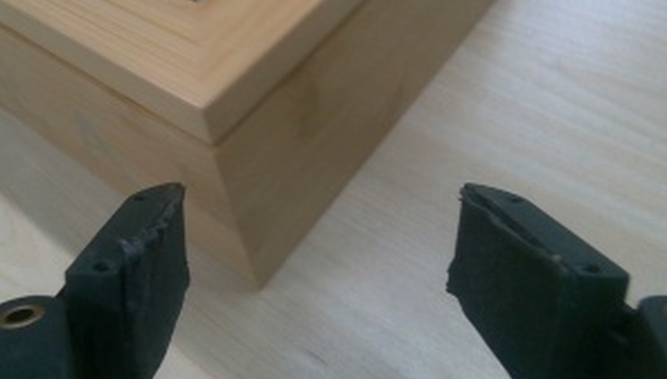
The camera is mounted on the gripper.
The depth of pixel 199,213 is 0.136 meters.
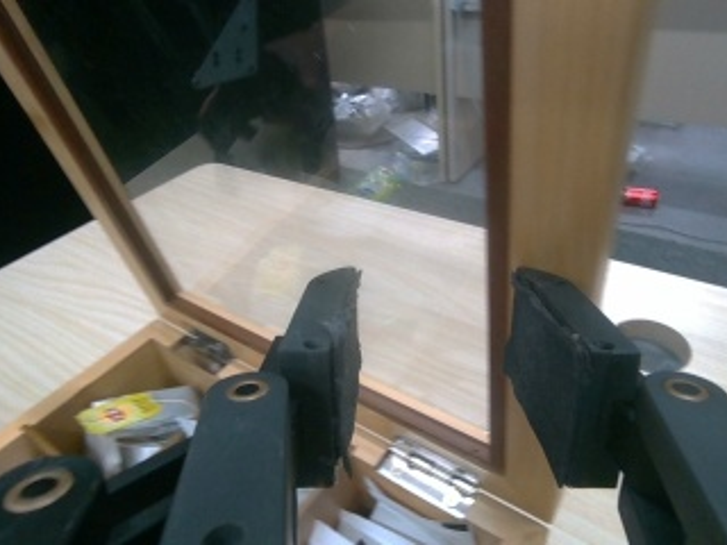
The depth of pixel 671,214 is 1.483 meters.
